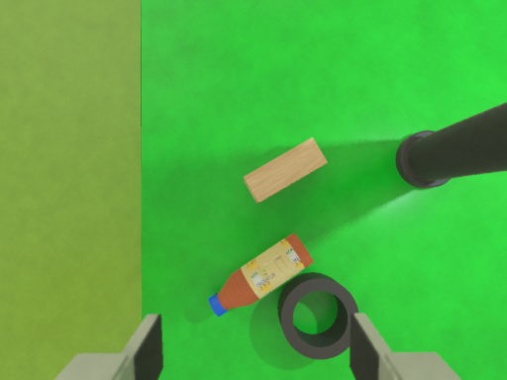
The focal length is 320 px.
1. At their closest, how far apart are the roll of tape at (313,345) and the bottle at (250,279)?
roughly 1 centimetre
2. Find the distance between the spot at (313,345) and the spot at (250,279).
roughly 13 centimetres
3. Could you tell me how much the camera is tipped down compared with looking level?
roughly 85°
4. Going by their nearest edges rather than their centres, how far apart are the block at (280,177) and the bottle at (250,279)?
roughly 6 centimetres
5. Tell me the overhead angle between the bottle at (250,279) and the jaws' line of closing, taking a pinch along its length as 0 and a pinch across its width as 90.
roughly 33°
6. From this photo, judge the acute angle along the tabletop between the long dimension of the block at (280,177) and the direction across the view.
roughly 30°
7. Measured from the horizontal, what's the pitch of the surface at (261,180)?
roughly 0°
